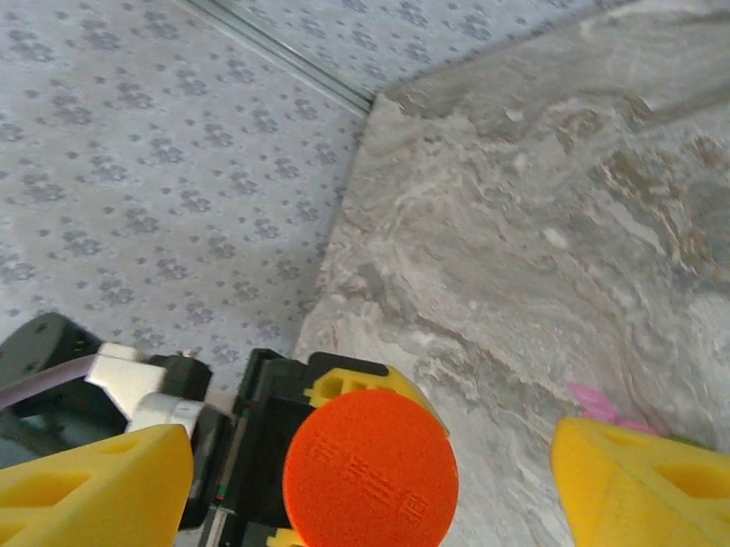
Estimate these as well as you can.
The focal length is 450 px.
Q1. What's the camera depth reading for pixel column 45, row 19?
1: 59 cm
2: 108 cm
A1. 1

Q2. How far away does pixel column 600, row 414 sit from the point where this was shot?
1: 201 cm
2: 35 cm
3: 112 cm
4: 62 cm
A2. 2

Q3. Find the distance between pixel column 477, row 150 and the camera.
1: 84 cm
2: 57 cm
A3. 2

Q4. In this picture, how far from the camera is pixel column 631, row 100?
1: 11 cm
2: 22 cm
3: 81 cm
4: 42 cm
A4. 4

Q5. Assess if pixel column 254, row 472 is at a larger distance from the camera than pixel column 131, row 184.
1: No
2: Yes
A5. 1

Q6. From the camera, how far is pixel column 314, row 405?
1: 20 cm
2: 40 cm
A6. 1

